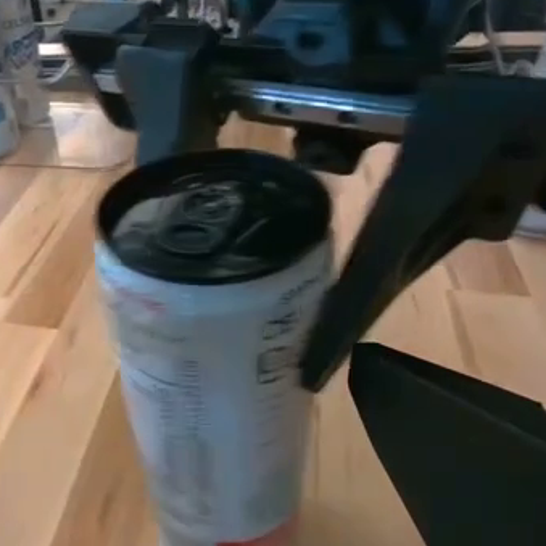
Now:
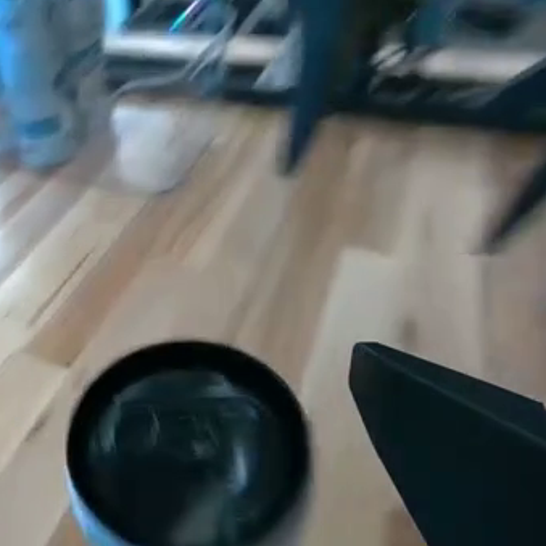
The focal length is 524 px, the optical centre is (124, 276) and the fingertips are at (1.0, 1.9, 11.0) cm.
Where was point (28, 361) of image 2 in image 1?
[11, 329]
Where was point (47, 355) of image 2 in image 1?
[31, 320]
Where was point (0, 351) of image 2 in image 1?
out of view
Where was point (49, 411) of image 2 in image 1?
[44, 370]
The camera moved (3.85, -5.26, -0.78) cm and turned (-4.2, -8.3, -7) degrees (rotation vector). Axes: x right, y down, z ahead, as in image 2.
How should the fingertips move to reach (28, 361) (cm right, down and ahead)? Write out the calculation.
Match in image 1: (11, 329)
Lens distortion: small
Corrected for the turn = (11, 329) rotated by (4.2, 8.3, 7) degrees = (86, 281)
Parallax in y = 281 - 361 = -80 px
Pixels from centre = 281 - 276 = 5 px
Depth = (focal length * move down - pixels from centre * move ahead) / parallax = (524 * (-5.26) - 5 * (-0.78)) / (-80) = (-2756.24 - (-3.9)) / (-80) = -2752.34 / (-80) = 34.4 cm
Right of the camera = (x - centre x) * depth / focal length = (28 - 124) * 34.4 / 524 = -6.3 cm
Down from the camera = (y - centre y) * depth / focal length = (361 - 276) * 34.4 / 524 = 5.6 cm
Offset = (right, down, depth) - fingertips = (-6.3, 5.6, 34.4) - (1.0, 1.9, 11.0) = (-7.3, 3.7, 23.4) cm
If I closed now, would that point be between the fingertips? no
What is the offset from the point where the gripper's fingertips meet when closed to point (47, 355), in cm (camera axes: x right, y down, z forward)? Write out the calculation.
Match in image 1: (31, 320)
Lens distortion: small
Corrected for the turn = (31, 320) rotated by (4.2, 8.3, 7) degrees = (106, 274)
Parallax in y = 274 - 355 = -81 px
Pixels from centre = 274 - 276 = -2 px
Depth = (focal length * move down - pixels from centre * move ahead) / parallax = (524 * (-5.26) - (-2) * (-0.78)) / (-81) = (-2756.24 - 1.56) / (-81) = -2757.8 / (-81) = 34.0 cm
Right of the camera = (x - centre x) * depth / focal length = (47 - 124) * 34.0 / 524 = -5.0 cm
Down from the camera = (y - centre y) * depth / focal length = (355 - 276) * 34.0 / 524 = 5.1 cm
Offset = (right, down, depth) - fingertips = (-5.0, 5.1, 34.0) - (1.0, 1.9, 11.0) = (-6.0, 3.2, 23.0) cm
If I closed now, would that point be between the fingertips? no
